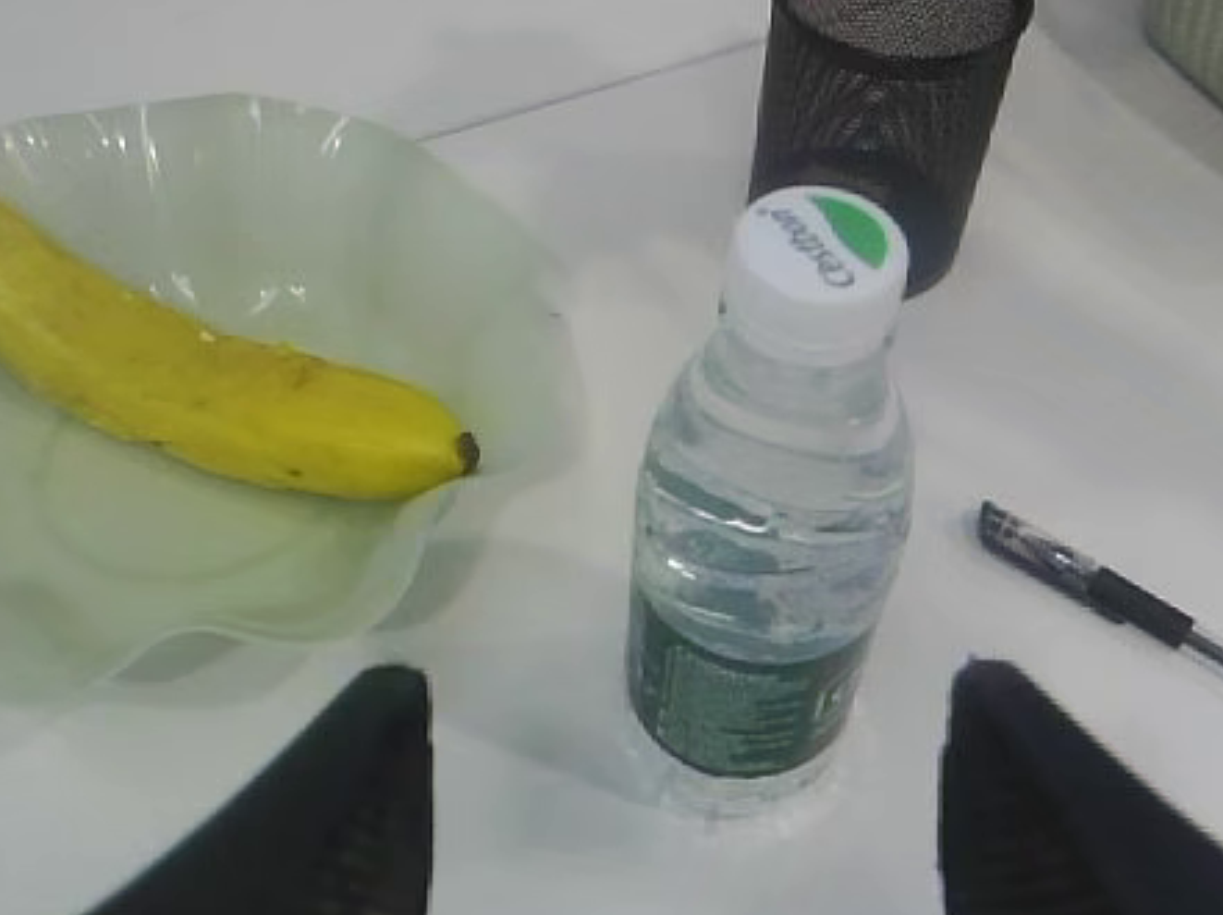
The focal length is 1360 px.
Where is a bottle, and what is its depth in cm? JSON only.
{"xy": [775, 486], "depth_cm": 26.2}
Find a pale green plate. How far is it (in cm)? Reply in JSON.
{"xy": [34, 544], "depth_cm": 39.4}
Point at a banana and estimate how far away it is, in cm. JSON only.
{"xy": [275, 417], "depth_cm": 38.1}
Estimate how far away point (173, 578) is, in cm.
38.9
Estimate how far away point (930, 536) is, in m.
0.417
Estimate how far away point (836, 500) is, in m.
0.265
